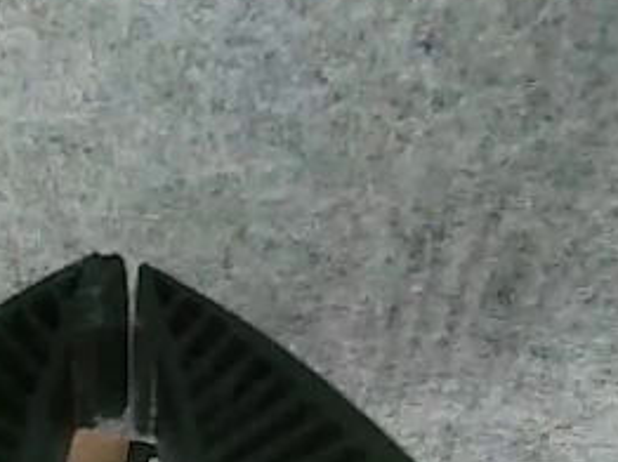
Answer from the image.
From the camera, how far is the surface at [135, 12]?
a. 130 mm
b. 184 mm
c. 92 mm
b. 184 mm
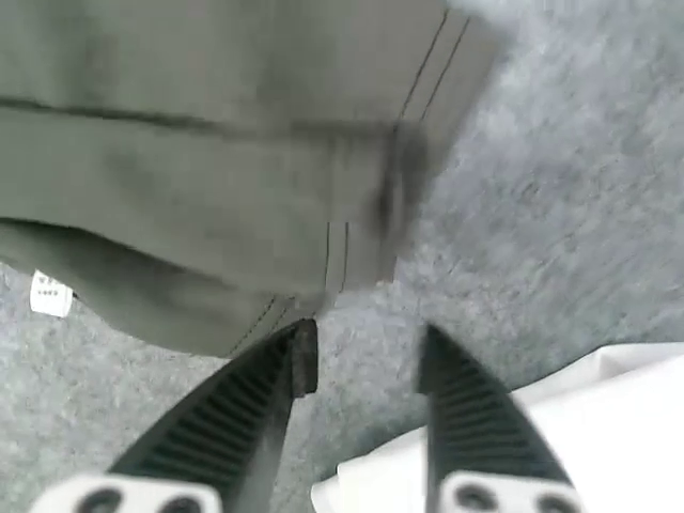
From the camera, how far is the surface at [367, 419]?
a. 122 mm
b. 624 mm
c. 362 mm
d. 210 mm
d. 210 mm
